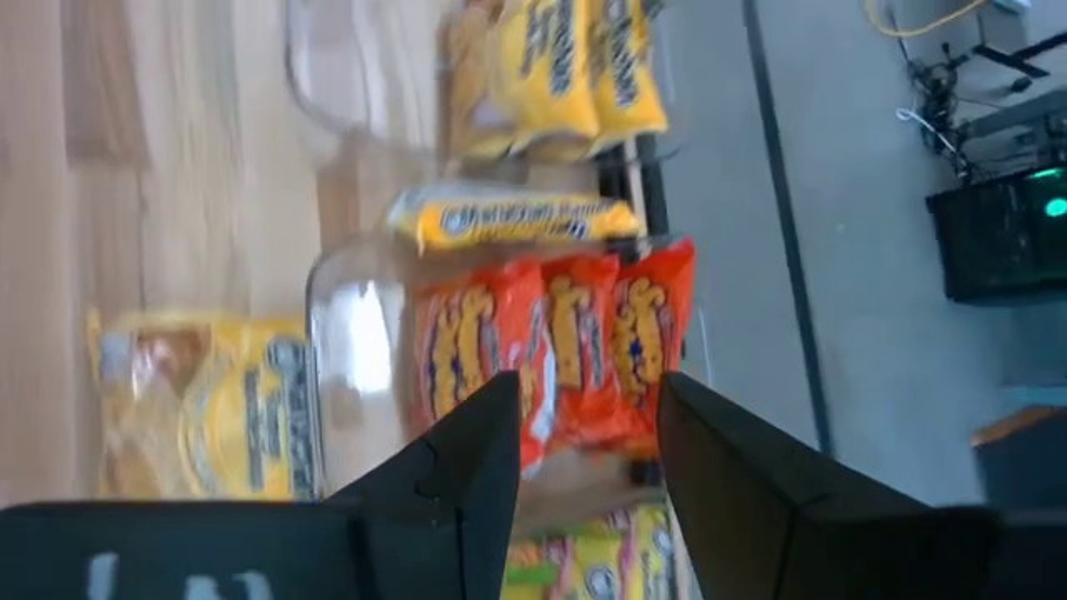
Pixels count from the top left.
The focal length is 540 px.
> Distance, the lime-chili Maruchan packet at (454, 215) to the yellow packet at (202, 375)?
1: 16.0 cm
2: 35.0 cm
1
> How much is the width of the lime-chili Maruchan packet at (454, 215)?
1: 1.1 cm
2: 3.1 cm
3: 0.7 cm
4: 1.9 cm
2
